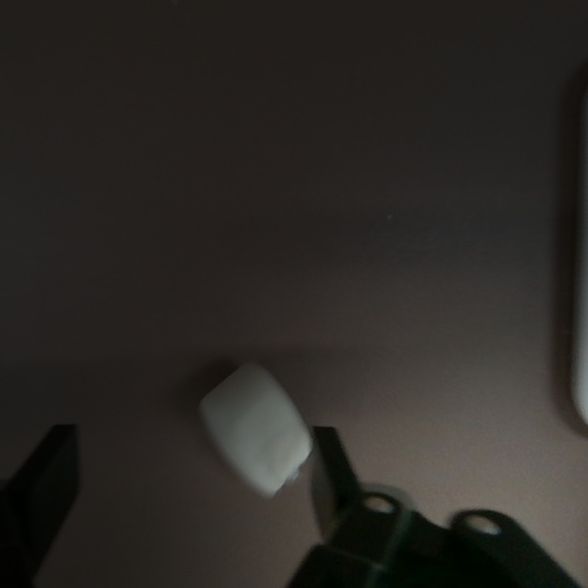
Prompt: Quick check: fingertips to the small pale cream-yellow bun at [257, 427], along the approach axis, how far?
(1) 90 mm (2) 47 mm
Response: 1

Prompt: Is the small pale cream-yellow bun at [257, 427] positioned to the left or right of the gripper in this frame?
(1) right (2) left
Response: 1

